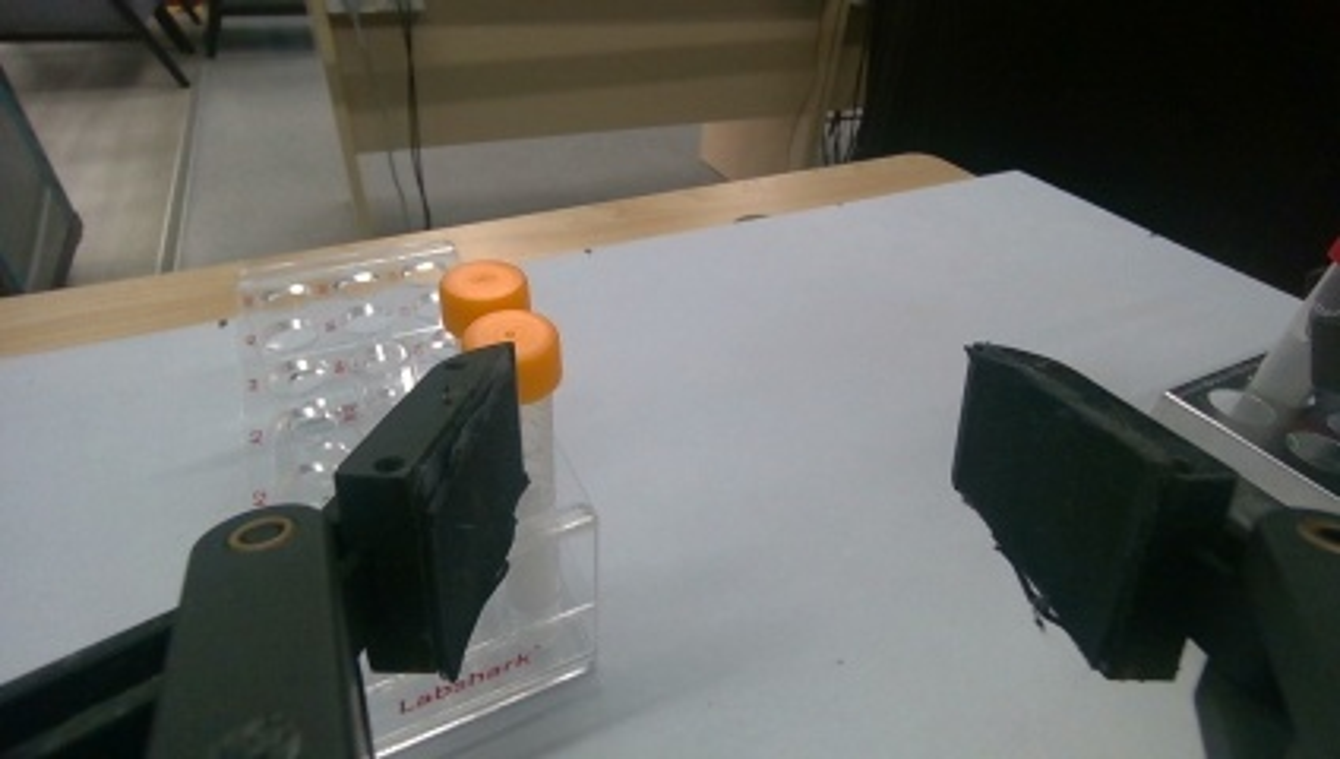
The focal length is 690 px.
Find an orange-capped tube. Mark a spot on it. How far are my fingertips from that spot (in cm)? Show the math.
Where the fingertips would meet: pixel (730, 391), depth ≈ 11.2 cm
Orange-capped tube: pixel (481, 289), depth ≈ 15.9 cm
Forward = object depth − fingertip depth = 15.9 − 11.2 = 4.7 cm
Right of the fingertips ≈ -5.3 cm
Down from the fingertips ≈ -2.3 cm
Straight-line distance = √(forward² + right² + down²) = √(4.7² + (-5.3)² + (-2.3)²) = 7.4 cm
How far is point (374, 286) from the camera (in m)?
0.251
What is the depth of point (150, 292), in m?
0.395
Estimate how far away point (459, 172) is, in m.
2.199
